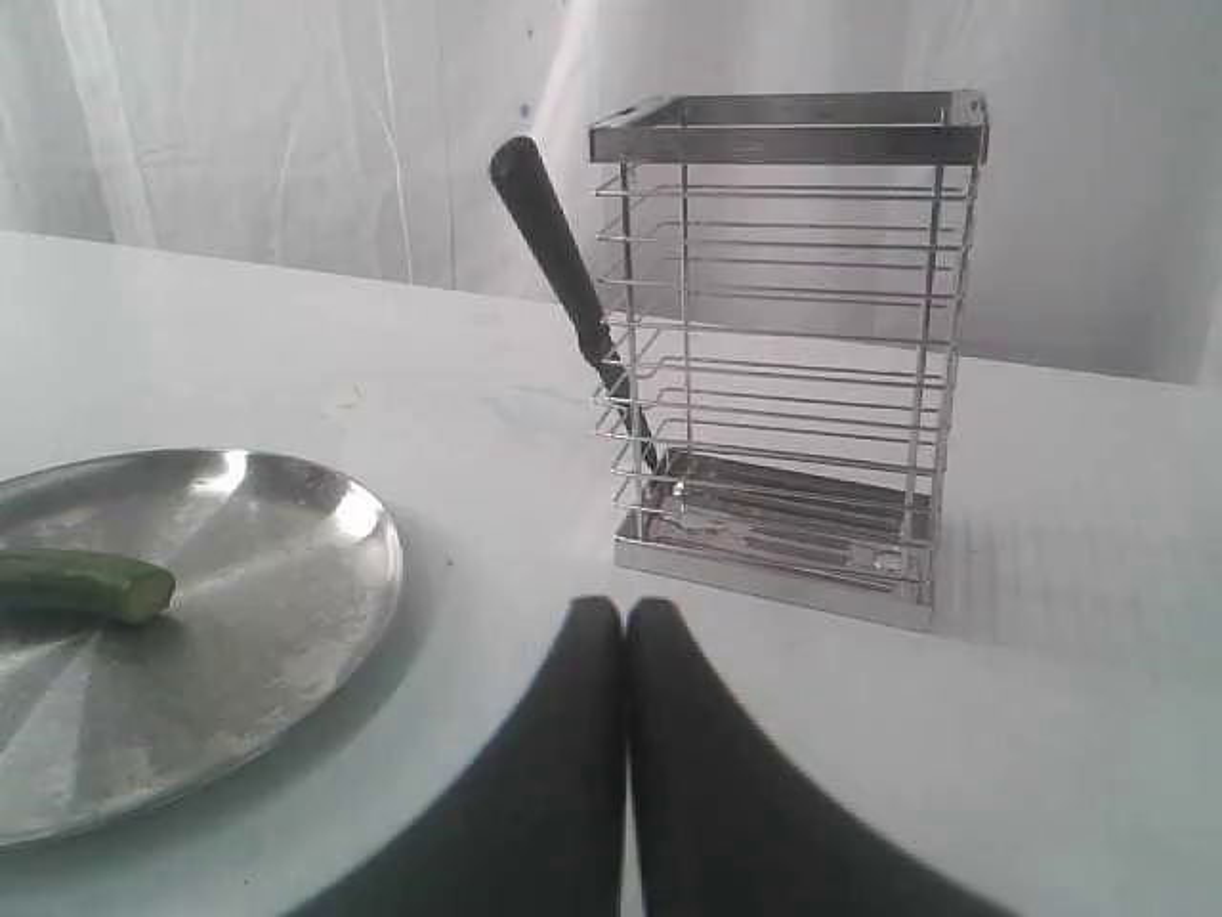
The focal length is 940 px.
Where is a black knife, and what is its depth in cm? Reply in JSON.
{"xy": [564, 258], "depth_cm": 40.1}
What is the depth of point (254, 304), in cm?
79.1
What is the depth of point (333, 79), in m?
0.891
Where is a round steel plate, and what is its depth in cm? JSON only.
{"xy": [287, 614], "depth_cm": 41.8}
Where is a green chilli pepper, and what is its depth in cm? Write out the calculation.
Position in the image: (79, 585)
Endpoints: (83, 615), (90, 551)
Span in the image = sqrt((90 - 83)**2 + (615 - 551)**2) = 64 px
Real span ~ 2.9 cm
Distance = focal length * real span / span in the image = 940 * 2.9 / 64 = 42.6 cm
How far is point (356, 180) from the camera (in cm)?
93.0
